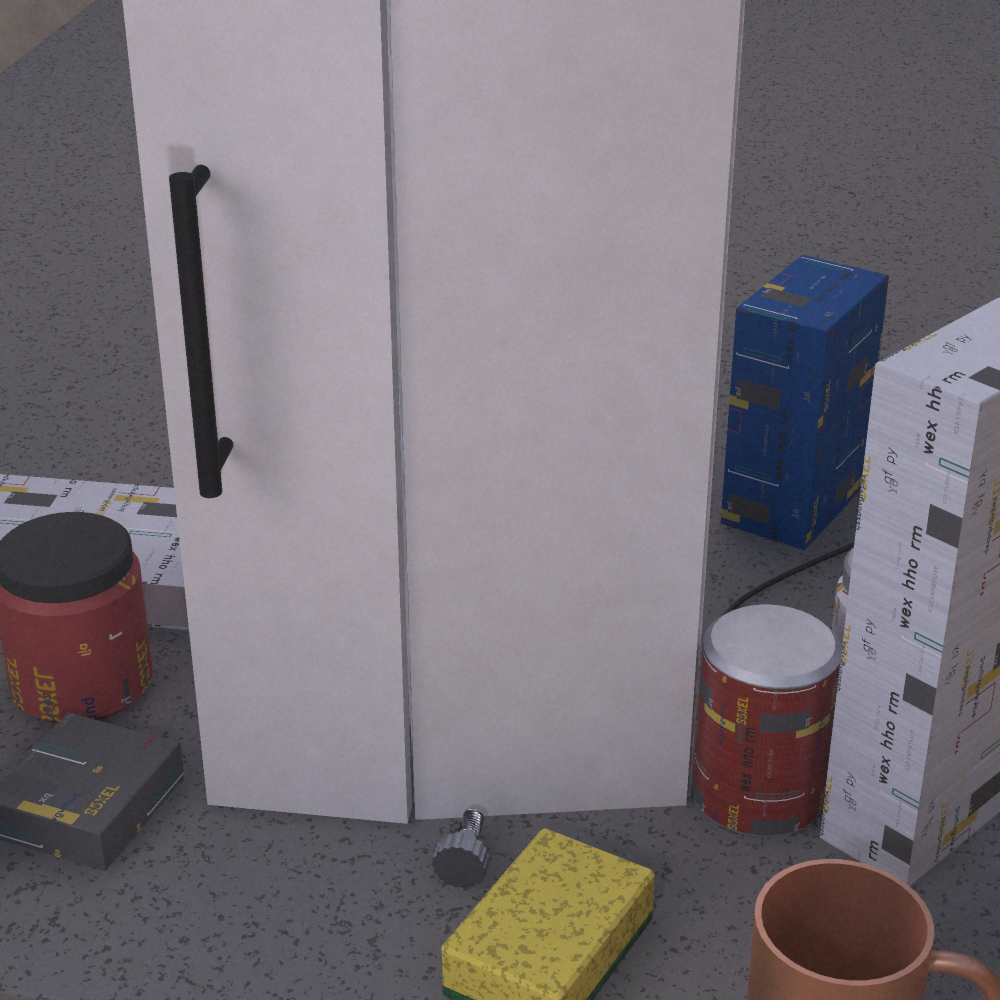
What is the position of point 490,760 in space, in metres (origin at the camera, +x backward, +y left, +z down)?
(-1.024, 0.005, 0.143)

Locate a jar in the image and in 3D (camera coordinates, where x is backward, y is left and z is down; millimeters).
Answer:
(73, 617), at (-1069, 244, 67)

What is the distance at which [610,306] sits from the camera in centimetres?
88.6

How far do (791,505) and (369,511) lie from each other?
425mm

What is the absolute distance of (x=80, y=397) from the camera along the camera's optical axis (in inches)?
57.65

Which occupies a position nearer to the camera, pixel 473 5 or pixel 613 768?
pixel 473 5

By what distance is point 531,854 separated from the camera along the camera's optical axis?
3.175 feet

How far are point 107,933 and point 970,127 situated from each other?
1378 mm

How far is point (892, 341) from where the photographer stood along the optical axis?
1.548 meters

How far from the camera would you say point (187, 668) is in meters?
1.161

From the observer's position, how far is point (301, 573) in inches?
37.64

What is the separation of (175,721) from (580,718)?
0.259 metres

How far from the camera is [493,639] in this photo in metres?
0.981

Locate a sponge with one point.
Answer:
(549, 925)

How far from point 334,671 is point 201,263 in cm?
25.0

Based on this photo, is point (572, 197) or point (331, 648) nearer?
point (572, 197)

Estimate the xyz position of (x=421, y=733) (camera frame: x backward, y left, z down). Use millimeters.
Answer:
(-1010, 42, 126)

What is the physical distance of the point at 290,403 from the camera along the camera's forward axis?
2.967ft
